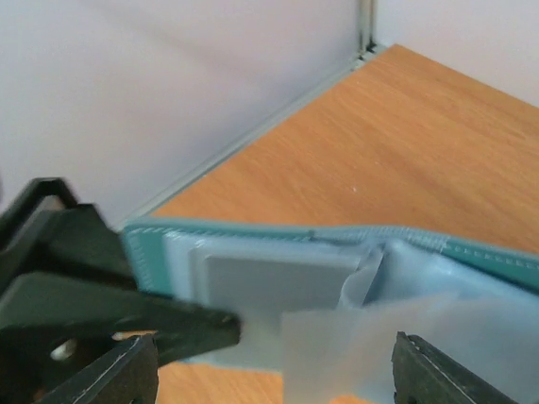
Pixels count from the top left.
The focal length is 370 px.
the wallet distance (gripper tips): 3.0 centimeters
